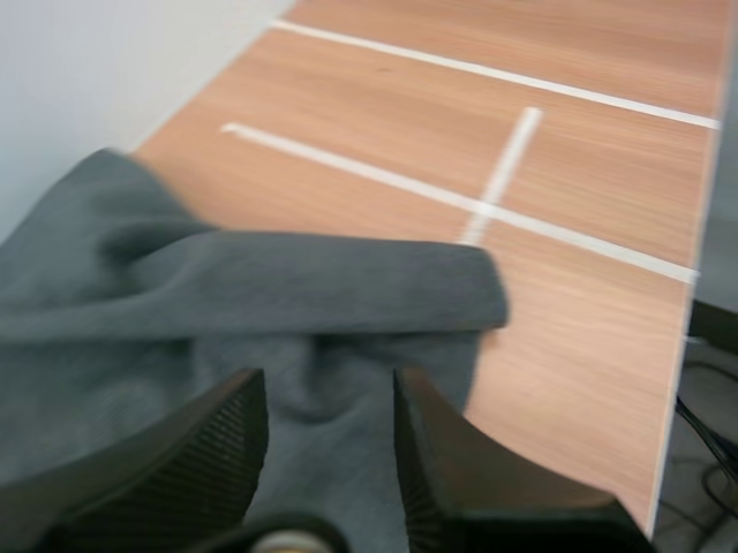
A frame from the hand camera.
Operator: Could you figure out which of pixel (x=379, y=144) and pixel (x=331, y=520) is farther away?
a. pixel (x=331, y=520)
b. pixel (x=379, y=144)
Robot: b. pixel (x=379, y=144)
Operator: Which object lies further away from the lens, pixel (x=678, y=427) or pixel (x=233, y=515)?
a. pixel (x=678, y=427)
b. pixel (x=233, y=515)
Robot: a. pixel (x=678, y=427)
Operator: Of pixel (x=467, y=431) and pixel (x=384, y=121), which has the smaller depth?
a. pixel (x=384, y=121)
b. pixel (x=467, y=431)
Robot: b. pixel (x=467, y=431)
Operator: I want to know how far pixel (x=384, y=121) is from pixel (x=678, y=427).
a. 165.4 cm
b. 52.7 cm
c. 93.4 cm
Robot: c. 93.4 cm
Operator: Depth to pixel (x=536, y=61), please.
a. 43.3 cm
b. 22.6 cm
Robot: a. 43.3 cm
Operator: Estimate the true distance between pixel (x=379, y=144) and pixel (x=331, y=520).
a. 28.4 cm
b. 57.9 cm
c. 118.0 cm
d. 14.0 cm
Robot: a. 28.4 cm
